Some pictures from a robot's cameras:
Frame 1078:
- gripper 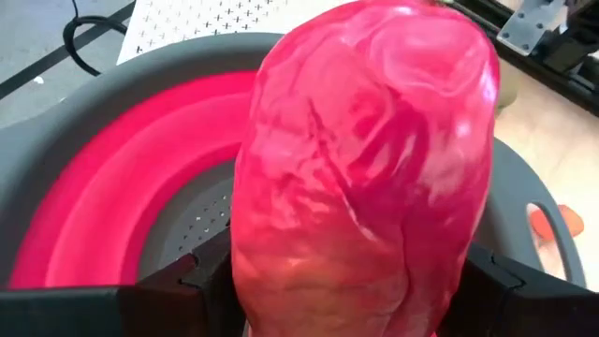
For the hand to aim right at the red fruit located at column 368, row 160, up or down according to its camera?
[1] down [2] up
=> [2] up
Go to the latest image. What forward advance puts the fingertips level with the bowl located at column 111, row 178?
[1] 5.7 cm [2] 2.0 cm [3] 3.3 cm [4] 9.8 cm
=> [3] 3.3 cm
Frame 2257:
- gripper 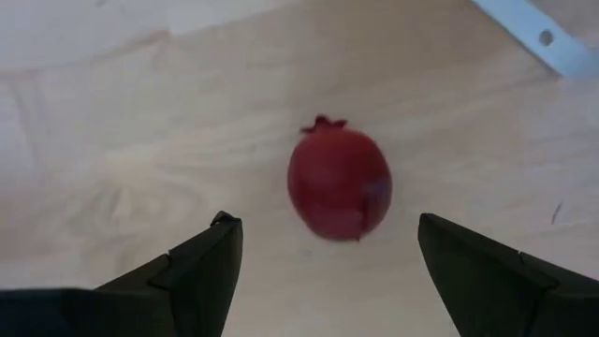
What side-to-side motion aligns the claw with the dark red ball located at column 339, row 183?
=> Right: 0.5 cm
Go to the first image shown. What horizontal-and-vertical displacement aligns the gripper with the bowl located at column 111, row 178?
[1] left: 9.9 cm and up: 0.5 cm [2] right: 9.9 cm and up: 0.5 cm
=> [1] left: 9.9 cm and up: 0.5 cm
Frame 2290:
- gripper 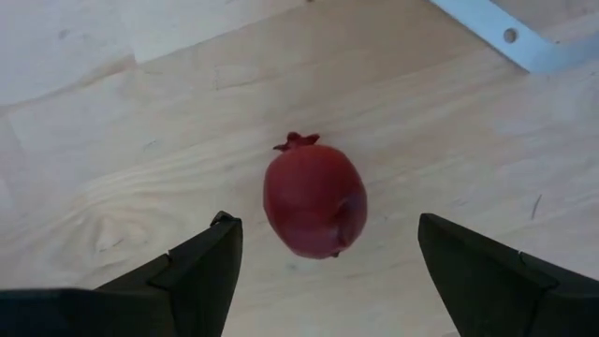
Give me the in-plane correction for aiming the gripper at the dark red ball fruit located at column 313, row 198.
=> Left: 0.5 cm and up: 0.4 cm
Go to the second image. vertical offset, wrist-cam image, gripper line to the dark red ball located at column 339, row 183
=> Up: 1.0 cm
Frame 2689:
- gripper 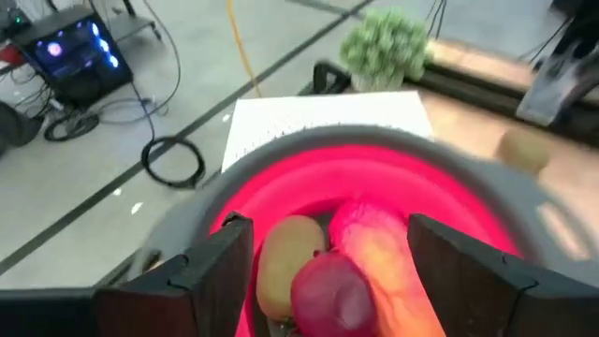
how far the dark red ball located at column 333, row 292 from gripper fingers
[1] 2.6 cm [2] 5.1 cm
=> [2] 5.1 cm
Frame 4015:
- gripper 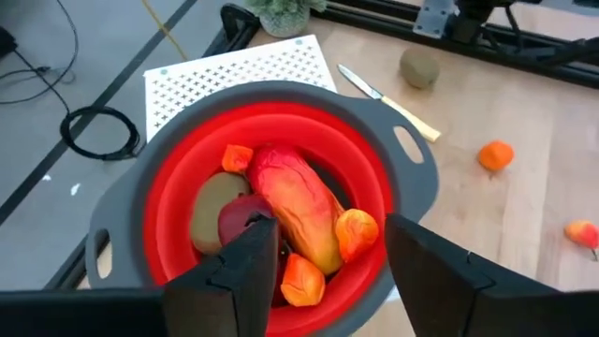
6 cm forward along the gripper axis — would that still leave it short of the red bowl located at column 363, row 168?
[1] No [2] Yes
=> [2] Yes
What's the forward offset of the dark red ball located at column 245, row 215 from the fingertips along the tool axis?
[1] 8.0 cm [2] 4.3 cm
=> [1] 8.0 cm
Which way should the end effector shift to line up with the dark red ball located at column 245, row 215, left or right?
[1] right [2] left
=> [2] left
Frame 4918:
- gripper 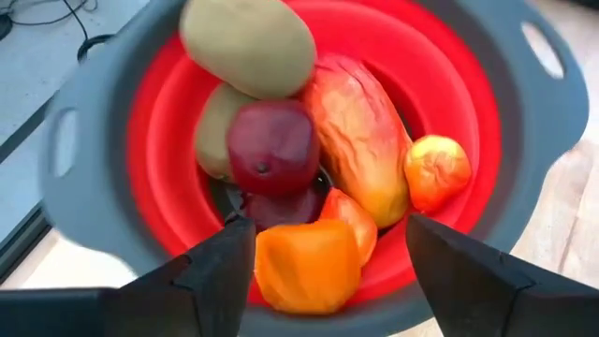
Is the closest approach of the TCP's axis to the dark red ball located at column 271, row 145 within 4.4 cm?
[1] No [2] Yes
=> [2] Yes
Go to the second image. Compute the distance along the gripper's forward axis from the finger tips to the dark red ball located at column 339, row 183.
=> 1.5 cm
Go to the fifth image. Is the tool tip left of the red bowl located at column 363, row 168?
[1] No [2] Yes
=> [2] Yes
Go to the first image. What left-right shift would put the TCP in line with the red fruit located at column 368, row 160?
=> Right: 0.3 cm
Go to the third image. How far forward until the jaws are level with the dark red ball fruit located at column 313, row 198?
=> 1.3 cm
